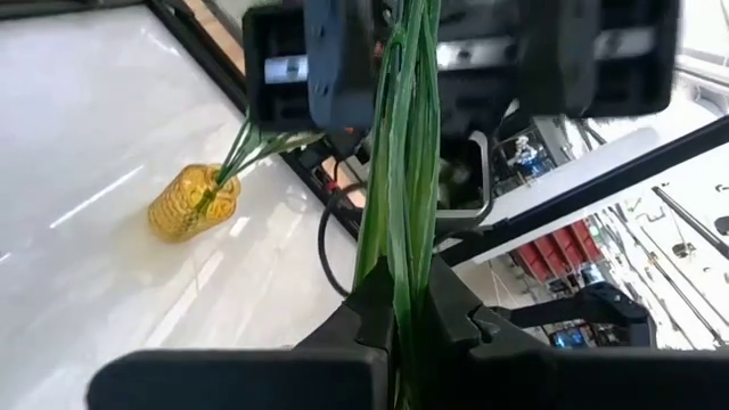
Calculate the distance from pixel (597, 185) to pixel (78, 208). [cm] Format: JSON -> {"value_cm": 79}
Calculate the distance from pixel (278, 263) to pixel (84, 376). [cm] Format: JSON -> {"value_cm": 29}
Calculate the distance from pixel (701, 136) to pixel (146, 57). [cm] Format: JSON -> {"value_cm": 91}
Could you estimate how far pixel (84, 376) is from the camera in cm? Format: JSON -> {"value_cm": 30}
